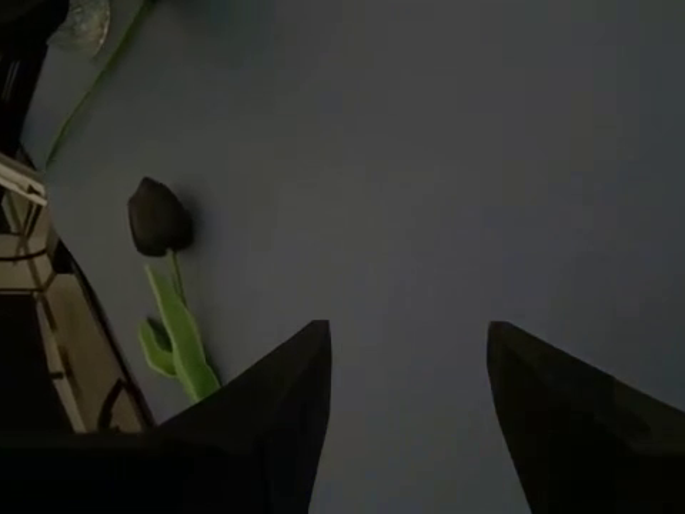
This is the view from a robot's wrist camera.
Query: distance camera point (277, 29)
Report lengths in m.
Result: 0.251 m
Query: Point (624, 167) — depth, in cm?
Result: 14.3 cm
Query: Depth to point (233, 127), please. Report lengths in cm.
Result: 27.1 cm
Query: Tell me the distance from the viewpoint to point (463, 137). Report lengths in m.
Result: 0.179 m
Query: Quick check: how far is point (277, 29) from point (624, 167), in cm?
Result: 19.0 cm
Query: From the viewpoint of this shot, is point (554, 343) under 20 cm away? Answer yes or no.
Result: yes
